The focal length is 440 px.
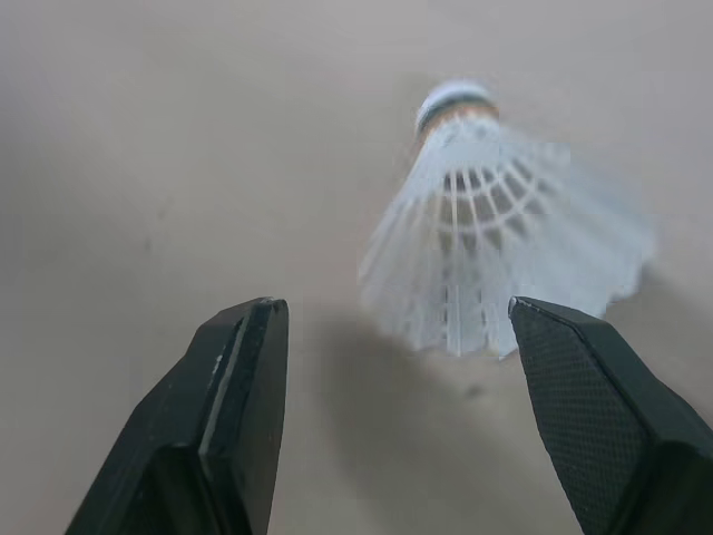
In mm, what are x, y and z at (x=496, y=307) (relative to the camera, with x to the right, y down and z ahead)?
(40, 11, 125)

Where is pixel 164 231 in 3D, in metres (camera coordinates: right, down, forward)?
(-0.059, -0.012, 0.133)

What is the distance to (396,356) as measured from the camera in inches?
4.64

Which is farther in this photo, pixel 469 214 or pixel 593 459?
pixel 469 214

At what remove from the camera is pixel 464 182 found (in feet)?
0.420

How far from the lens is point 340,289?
125mm

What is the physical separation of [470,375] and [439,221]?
1.87 inches

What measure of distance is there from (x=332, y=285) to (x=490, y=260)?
0.048 metres

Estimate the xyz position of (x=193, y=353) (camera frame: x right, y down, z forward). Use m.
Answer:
(-0.026, 0.013, 0.069)

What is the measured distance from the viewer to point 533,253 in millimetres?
131

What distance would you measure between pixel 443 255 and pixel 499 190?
0.087 feet

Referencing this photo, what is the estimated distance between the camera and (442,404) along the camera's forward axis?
0.368ft

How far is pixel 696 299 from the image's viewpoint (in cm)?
12.4

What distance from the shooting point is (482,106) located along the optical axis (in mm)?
125

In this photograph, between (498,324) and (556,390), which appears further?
(498,324)

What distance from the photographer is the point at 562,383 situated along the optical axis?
78 mm

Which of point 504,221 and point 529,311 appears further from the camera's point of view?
point 504,221

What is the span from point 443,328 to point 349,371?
0.030m

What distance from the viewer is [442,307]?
126mm
